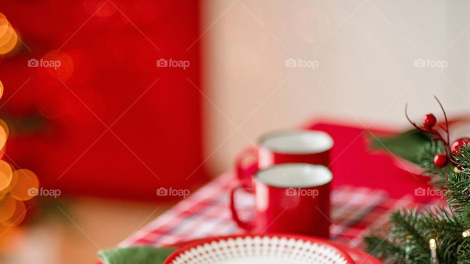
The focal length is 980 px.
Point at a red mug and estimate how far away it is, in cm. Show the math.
Pixel: (287, 199)
Endpoints: (229, 201), (329, 198)
Size in the image = sqrt((329 - 229)^2 + (201 - 198)^2) = 100 px
True size ≈ 10.7 cm
Depth = focal length * true size / size in the image = 980 * 10.7 / 100 = 104.9 cm
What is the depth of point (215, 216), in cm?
118.2
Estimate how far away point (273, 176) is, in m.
1.105
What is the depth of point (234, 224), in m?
1.155
